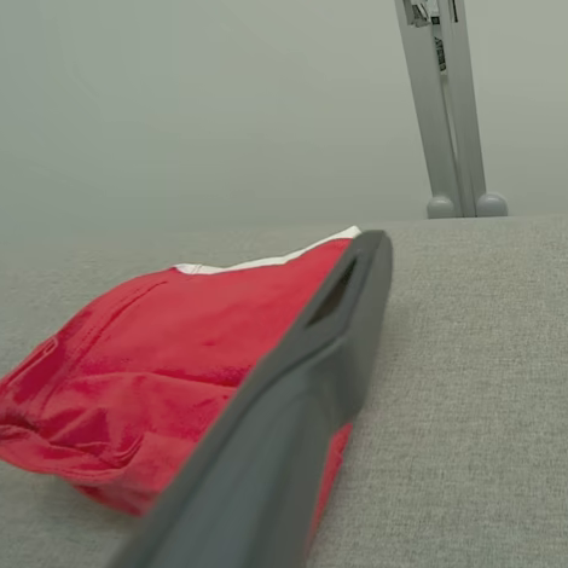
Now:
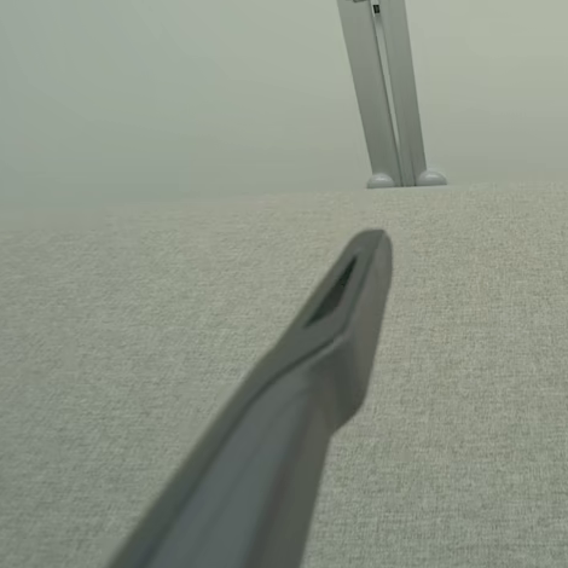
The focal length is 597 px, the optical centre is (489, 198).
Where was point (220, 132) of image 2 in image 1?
[283, 153]
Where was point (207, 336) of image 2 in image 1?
hidden
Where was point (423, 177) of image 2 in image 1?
[483, 200]
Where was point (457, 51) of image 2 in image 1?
[518, 73]
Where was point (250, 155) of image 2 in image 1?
[312, 176]
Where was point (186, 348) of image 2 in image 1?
hidden
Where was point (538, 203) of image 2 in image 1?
out of view
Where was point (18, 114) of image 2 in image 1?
[94, 135]
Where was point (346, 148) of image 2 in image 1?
[405, 169]
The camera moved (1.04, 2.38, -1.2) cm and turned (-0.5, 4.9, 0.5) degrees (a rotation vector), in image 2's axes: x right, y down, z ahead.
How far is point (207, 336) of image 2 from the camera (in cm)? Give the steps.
Same point in image 1: hidden, so can't triangulate
Estimated depth ≈ 33.0 cm
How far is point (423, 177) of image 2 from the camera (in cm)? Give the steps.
Same point in image 1: (483, 200)
Lens distortion: small
With the camera's turn undone = (483, 200) rotated by (0.5, -4.9, -0.5) degrees = (432, 195)
Parallax in y = 195 − 177 = 18 px
Pixels from centre = 195 − 198 = -3 px
Depth = (focal length × move down − pixels from centre × move ahead) ÷ parallax = (597 × 2.38 − (-3) × (-1.2)) ÷ 18 = (1420.86 − 3.6) ÷ 18 = 1417.26 ÷ 18 = 78.7 cm
